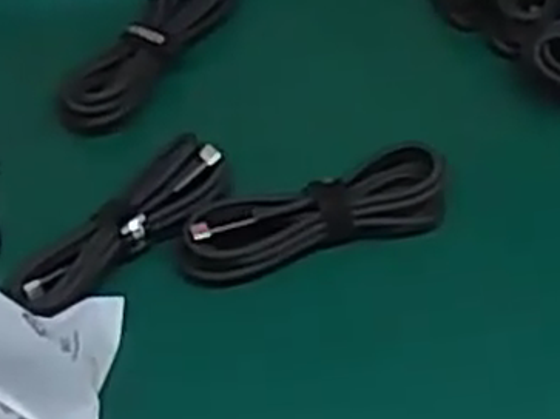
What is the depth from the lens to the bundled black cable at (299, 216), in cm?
46.1
